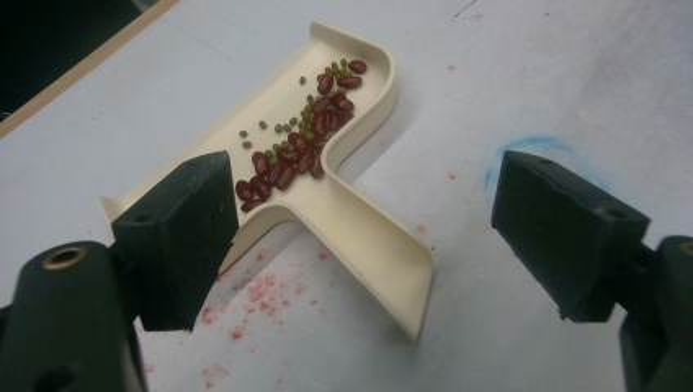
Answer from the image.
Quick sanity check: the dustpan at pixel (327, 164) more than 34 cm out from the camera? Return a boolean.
False
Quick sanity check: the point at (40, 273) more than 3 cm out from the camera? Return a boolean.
True
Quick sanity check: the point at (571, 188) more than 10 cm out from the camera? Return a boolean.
False
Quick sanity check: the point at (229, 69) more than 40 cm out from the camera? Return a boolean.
False
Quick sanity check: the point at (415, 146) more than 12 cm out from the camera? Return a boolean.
True
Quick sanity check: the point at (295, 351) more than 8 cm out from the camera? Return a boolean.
True
